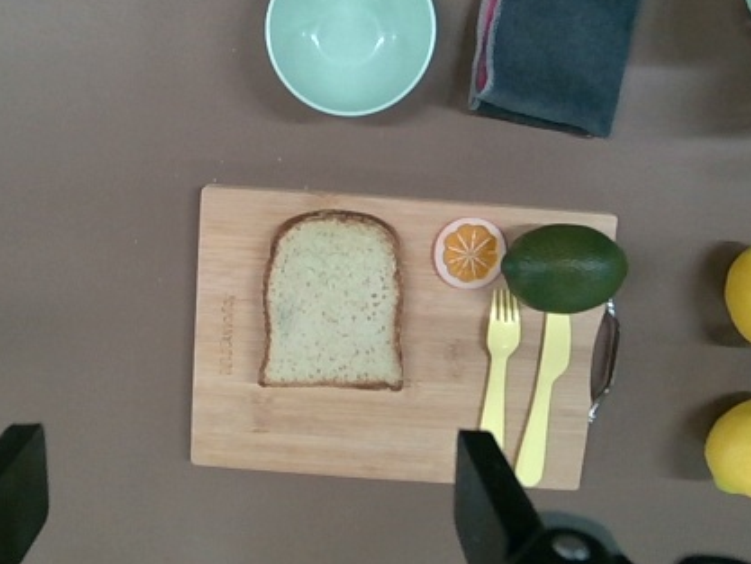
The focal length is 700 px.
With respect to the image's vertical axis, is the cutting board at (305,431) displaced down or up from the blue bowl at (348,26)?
Down
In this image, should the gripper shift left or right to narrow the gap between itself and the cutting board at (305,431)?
Right
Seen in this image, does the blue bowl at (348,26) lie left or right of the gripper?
Right
